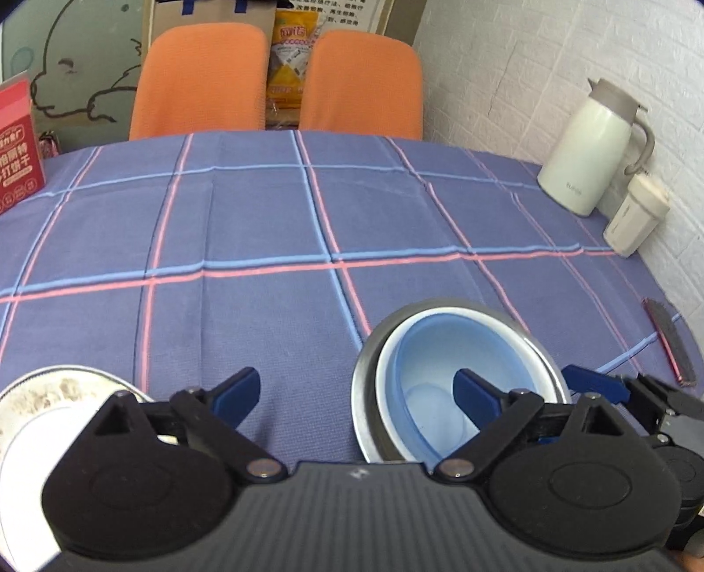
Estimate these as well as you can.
the cream tumbler seen at (635,216) to the light blue bowl seen at (435,374) depth separation: 18cm
the cream tumbler seen at (635,216) → the light blue bowl seen at (435,374) length: 48cm
camera range to the metal bowl seen at (364,365): 16cm
viewer distance to the white jug seen at (590,149): 42cm
the surface at (287,166) z distance from camera: 36cm
farther-by the surface at (371,13) vs the surface at (151,112): 33cm
